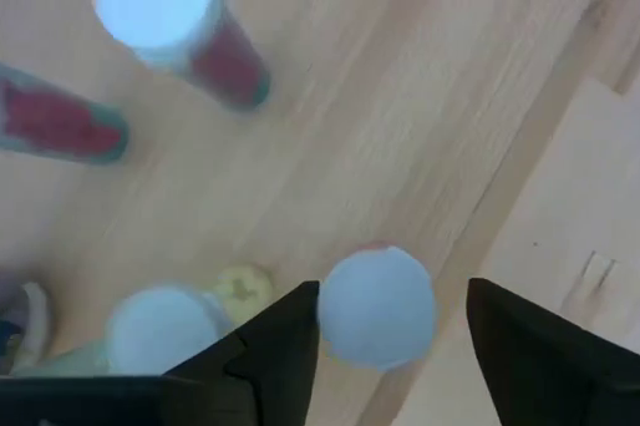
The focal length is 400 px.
- If the image were rotated by 180 degrees, would the small bottle at pixel 16,113 lie to the right or left of the white cap at pixel 160,26?
= right
- If the image centre were the origin and the x-axis pointed right, would the white cap at pixel 160,26's x value be positive or negative?
= negative
